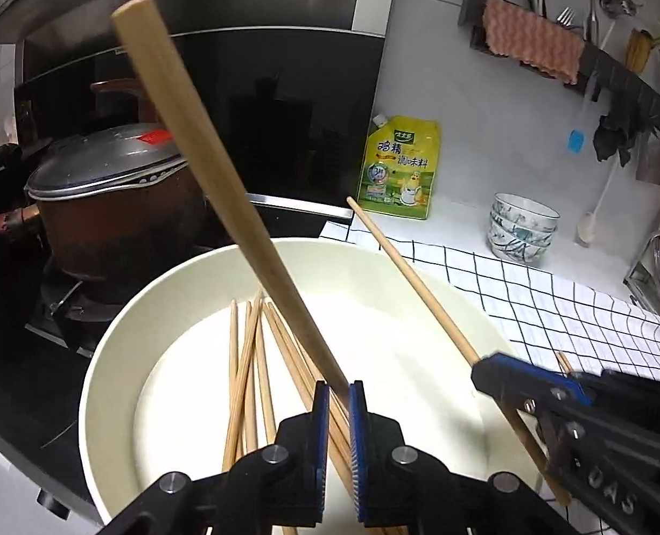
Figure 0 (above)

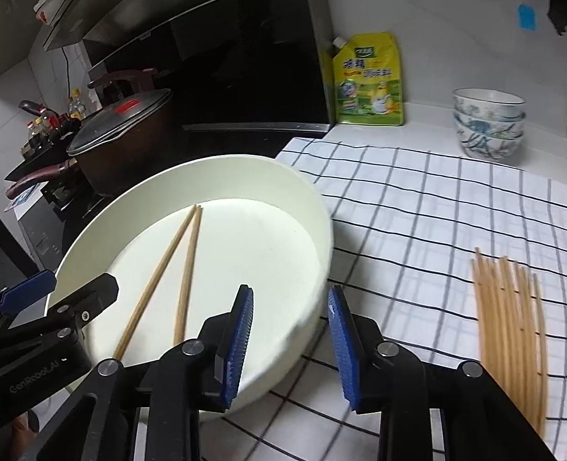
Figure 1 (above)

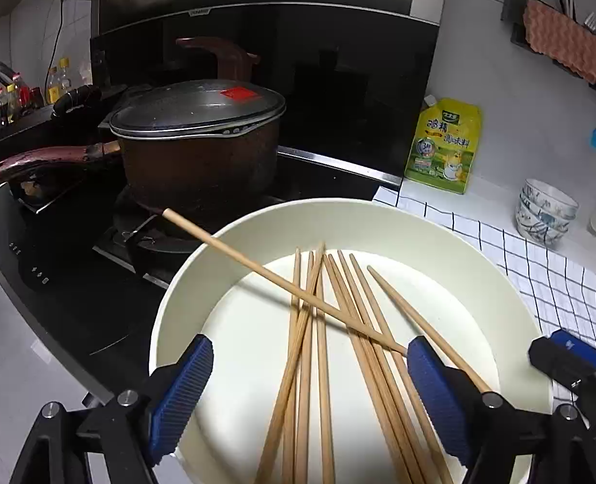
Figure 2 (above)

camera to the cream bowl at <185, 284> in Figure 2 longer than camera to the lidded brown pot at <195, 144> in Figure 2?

No.

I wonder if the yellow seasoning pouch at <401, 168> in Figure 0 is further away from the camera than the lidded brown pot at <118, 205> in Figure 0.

Yes.

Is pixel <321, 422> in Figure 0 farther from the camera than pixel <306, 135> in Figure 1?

No.

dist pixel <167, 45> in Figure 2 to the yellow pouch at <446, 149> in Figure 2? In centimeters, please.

62.3cm.

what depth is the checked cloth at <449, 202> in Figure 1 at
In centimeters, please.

29.9cm.

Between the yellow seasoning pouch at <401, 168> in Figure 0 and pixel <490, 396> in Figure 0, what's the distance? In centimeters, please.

46.7cm.

